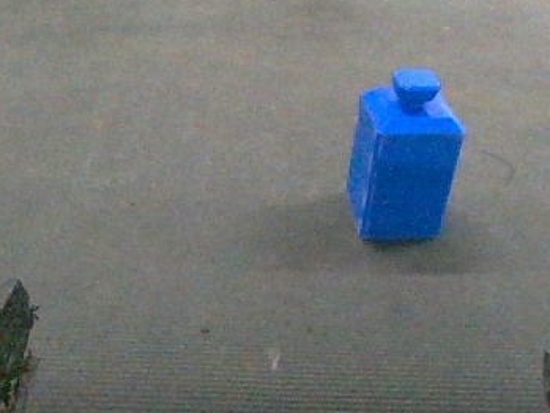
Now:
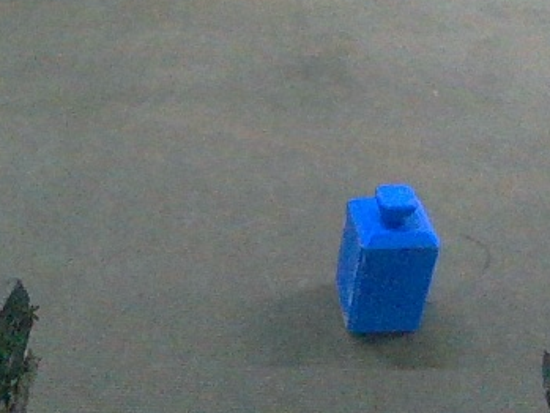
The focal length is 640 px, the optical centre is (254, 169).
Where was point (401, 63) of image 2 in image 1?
[409, 4]
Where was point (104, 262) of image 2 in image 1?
[93, 173]
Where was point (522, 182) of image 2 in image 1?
[542, 106]
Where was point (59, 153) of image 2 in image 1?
[47, 78]
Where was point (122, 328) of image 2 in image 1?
[111, 234]
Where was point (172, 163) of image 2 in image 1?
[168, 86]
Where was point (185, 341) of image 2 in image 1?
[181, 246]
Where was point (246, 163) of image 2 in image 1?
[247, 87]
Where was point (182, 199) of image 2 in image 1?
[178, 118]
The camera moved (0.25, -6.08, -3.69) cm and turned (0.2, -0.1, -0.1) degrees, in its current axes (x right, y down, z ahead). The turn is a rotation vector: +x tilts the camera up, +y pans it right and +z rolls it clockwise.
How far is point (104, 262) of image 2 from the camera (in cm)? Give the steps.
Same point in image 1: (93, 173)
Lens distortion: small
Corrected for the turn = (93, 173) rotated by (-0.2, 0.1, 0.1) degrees = (94, 175)
Shift in y = 175 - 262 = -87 px
Pixels from centre = 175 - 169 = 6 px
Depth = (focal length * move down - pixels from centre * move ahead) / shift = (640 * (-6.08) - 6 * (-3.69)) / (-87) = (-3891.2 - (-22.14)) / (-87) = -3869.06 / (-87) = 44.5 cm
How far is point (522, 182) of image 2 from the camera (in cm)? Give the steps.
Same point in image 1: (542, 106)
Lens distortion: small
Corrected for the turn = (542, 106) rotated by (-0.2, 0.1, 0.1) degrees = (543, 109)
Shift in y = 109 - 182 = -73 px
Pixels from centre = 109 - 169 = -60 px
Depth = (focal length * move down - pixels from centre * move ahead) / shift = (640 * (-6.08) - (-60) * (-3.69)) / (-73) = (-3891.2 - 221.4) / (-73) = -4112.6 / (-73) = 56.3 cm
